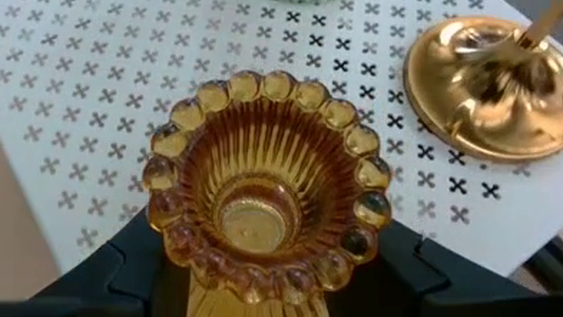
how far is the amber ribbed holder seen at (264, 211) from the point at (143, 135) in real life 3.5 inches
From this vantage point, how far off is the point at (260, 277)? 3.0 inches
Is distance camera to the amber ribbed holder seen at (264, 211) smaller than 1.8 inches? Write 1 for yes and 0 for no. 0
